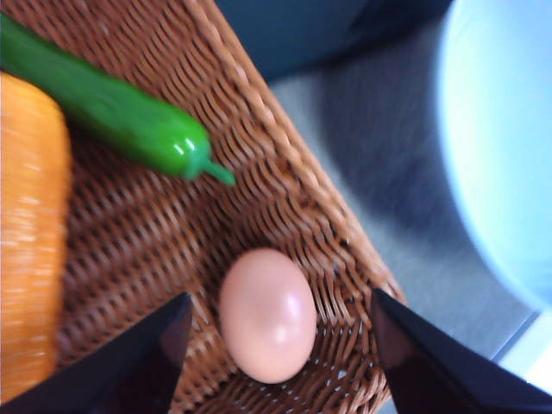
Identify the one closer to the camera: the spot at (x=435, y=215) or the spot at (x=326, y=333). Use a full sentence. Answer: Out of the spot at (x=435, y=215) and the spot at (x=326, y=333), closest to the camera is the spot at (x=326, y=333).
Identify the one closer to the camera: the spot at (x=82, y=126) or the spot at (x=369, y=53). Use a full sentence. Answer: Out of the spot at (x=82, y=126) and the spot at (x=369, y=53), closest to the camera is the spot at (x=82, y=126).
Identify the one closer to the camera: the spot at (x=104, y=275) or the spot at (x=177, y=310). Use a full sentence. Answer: Out of the spot at (x=104, y=275) and the spot at (x=177, y=310), closest to the camera is the spot at (x=177, y=310).
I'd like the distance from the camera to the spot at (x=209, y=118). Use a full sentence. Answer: From the lens, the spot at (x=209, y=118) is about 19.2 cm away.
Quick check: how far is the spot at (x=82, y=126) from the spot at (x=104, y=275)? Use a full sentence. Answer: The actual distance between the spot at (x=82, y=126) and the spot at (x=104, y=275) is close to 6.9 cm.
